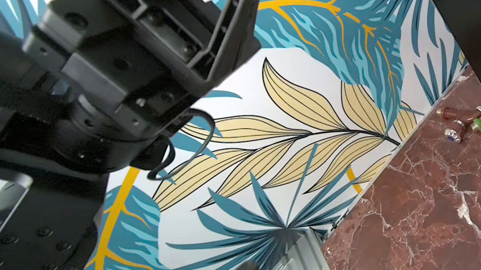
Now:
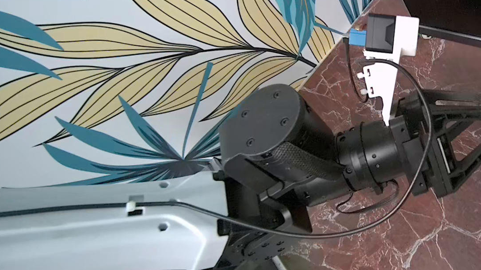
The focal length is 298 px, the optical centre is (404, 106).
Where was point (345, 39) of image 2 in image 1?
[427, 121]
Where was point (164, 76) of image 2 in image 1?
[282, 155]
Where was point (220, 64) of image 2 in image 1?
[323, 144]
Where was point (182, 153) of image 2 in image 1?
[286, 222]
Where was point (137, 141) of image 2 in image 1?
[256, 210]
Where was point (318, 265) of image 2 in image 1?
out of view
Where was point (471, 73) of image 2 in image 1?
out of view
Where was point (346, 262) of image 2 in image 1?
out of view
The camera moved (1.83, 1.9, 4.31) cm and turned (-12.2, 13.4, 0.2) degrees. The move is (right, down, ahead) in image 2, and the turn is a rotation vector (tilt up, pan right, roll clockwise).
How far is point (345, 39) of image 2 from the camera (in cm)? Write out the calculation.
In image 1: (427, 121)
Lens distortion: small, but non-square pixels can throw off triangulation
Estimated depth ≈ 65.9 cm
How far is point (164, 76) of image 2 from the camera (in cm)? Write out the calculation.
In image 1: (282, 155)
Lens distortion: small
Corrected for the turn = (282, 155) rotated by (12.2, -13.4, -0.2) degrees = (193, 94)
Disparity in x = 193 − 164 = 29 px
Pixels from centre = 193 − 404 = -211 px
Depth = (focal length × move right − pixels from centre × move ahead) / disparity = (298 × 1.83 − (-211) × 4.31) / 29 = (545.34 − (-909.41)) / 29 = 1454.75 / 29 = 50.2 cm
